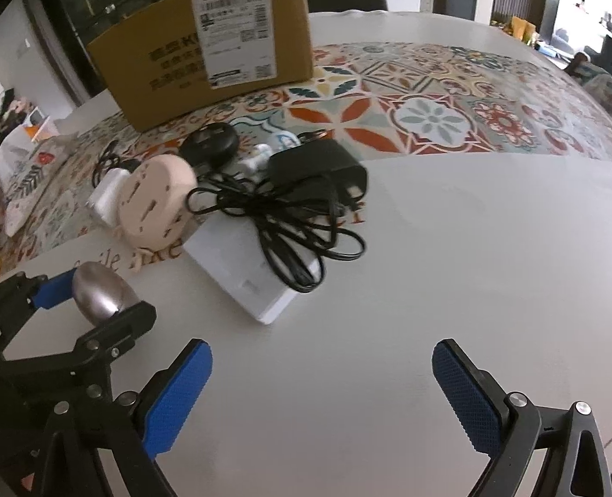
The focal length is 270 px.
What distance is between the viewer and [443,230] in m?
0.158

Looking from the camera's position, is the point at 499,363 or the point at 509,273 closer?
the point at 499,363

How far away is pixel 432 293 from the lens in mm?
141

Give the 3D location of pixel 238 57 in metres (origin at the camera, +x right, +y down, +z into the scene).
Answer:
(-0.073, -0.198, 0.224)

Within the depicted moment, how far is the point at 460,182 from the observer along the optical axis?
0.175 meters

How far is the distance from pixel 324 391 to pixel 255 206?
0.345 feet

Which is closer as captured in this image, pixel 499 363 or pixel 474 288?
pixel 499 363

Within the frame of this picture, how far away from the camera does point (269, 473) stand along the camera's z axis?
106mm

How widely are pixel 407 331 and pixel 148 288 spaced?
0.173 m

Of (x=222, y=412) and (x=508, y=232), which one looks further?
(x=508, y=232)

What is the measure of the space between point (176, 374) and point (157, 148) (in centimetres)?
26.3

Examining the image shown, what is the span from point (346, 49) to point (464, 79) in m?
0.175

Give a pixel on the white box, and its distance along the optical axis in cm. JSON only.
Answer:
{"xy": [246, 269], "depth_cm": 14.6}

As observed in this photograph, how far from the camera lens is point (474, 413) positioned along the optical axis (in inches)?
2.51

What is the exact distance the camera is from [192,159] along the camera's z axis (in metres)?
0.194

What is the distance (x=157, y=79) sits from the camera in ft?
0.712

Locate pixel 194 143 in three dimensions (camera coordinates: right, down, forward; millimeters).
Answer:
(-92, -87, 199)

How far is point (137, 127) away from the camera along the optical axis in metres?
0.263
